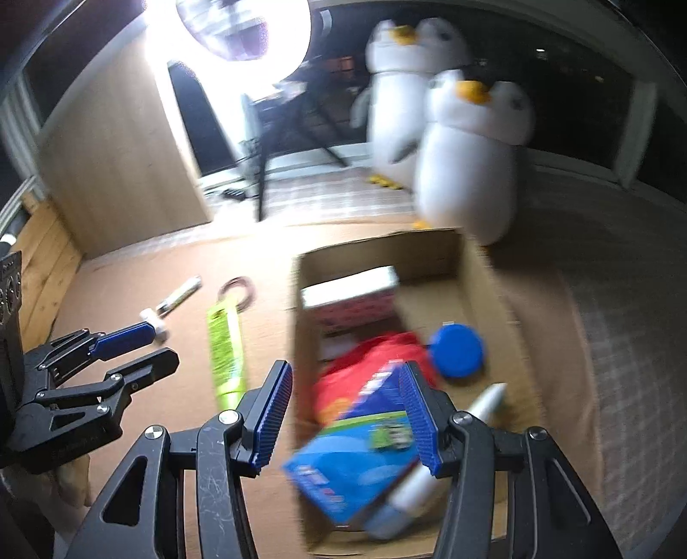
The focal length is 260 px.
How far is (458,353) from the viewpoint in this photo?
0.215 m

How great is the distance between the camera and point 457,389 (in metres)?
0.213

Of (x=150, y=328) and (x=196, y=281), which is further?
(x=196, y=281)

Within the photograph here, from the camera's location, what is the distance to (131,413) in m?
0.249

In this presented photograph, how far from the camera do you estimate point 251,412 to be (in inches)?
3.15

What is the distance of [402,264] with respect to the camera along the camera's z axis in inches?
10.51

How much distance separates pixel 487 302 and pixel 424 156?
0.536ft

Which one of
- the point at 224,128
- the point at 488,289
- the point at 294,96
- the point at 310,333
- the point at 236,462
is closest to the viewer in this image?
the point at 236,462

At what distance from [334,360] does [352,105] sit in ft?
1.417

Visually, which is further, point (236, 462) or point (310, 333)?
point (310, 333)

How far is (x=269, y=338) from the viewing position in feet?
0.921

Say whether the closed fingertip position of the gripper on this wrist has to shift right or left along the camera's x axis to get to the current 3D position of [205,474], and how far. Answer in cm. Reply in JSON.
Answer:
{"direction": "left", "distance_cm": 3.7}

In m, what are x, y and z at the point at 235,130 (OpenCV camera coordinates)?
(-0.200, -0.305, 0.383)

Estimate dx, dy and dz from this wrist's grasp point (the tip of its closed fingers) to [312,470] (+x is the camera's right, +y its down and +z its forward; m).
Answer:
(-0.022, 0.073, 0.014)

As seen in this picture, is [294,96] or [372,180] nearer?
[294,96]

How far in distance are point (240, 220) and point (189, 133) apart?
26.6 centimetres

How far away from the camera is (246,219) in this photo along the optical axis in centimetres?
41.5

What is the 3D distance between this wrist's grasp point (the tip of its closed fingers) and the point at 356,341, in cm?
11.5

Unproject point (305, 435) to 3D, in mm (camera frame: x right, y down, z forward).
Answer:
(-29, 102, 178)

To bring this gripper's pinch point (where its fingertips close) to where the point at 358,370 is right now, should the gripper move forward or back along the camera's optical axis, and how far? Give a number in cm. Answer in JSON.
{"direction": "forward", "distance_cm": 7.6}

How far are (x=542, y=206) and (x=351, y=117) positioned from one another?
37.3 cm

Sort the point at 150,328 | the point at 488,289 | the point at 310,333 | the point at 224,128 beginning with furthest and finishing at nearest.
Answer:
the point at 224,128
the point at 310,333
the point at 488,289
the point at 150,328

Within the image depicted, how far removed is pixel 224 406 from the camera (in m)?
0.218

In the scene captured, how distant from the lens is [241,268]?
1.142ft

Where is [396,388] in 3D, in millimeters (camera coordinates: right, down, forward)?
(35, 61, 171)

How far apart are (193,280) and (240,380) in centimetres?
18.8
